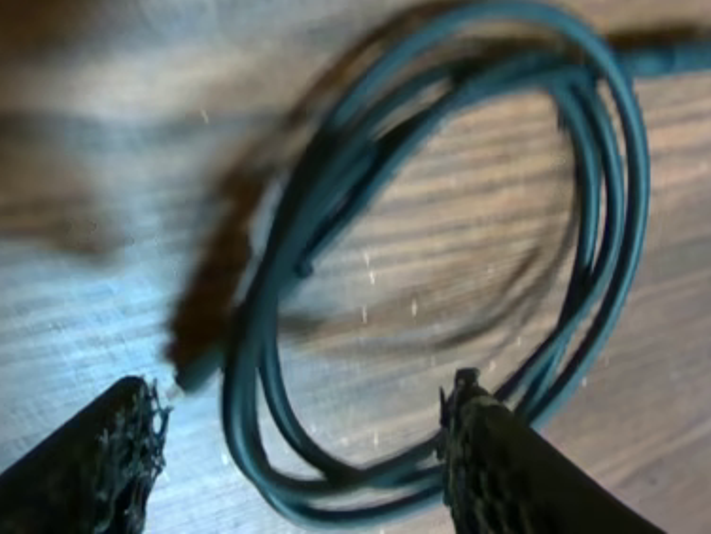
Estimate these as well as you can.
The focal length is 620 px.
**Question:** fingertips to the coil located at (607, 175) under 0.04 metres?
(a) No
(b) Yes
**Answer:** a

